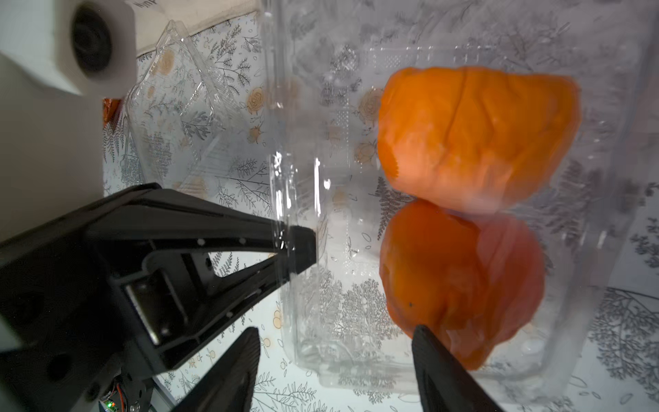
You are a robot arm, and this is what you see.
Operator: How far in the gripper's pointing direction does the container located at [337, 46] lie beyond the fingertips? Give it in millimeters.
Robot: Looks like 202mm.
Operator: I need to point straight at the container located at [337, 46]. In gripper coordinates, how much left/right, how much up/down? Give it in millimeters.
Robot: Go 3mm right and 118mm up.
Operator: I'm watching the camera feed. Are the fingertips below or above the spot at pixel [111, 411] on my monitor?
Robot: The fingertips appear above the spot at pixel [111, 411] in the picture.
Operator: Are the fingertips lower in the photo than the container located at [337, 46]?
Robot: Yes.
